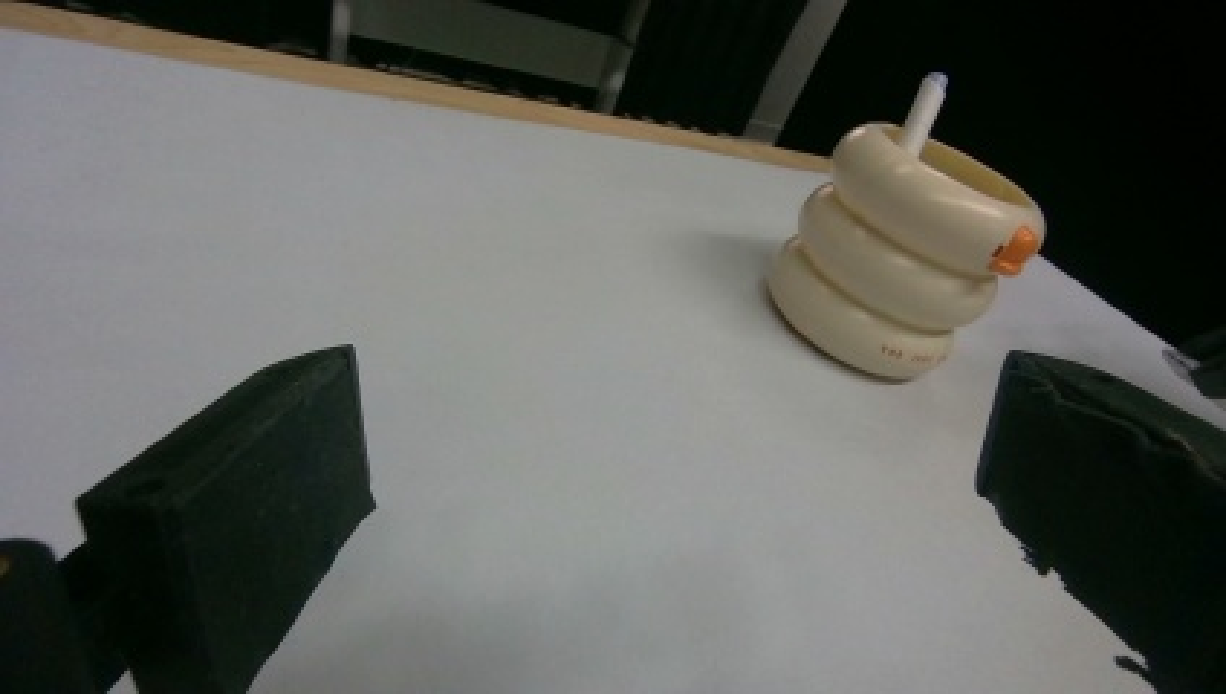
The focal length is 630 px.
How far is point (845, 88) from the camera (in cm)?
137.2
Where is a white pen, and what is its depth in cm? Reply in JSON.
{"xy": [920, 108], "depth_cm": 28.6}
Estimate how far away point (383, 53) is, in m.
1.66
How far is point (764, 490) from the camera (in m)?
0.23
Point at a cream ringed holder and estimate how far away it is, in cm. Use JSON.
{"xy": [897, 261], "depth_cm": 27.9}
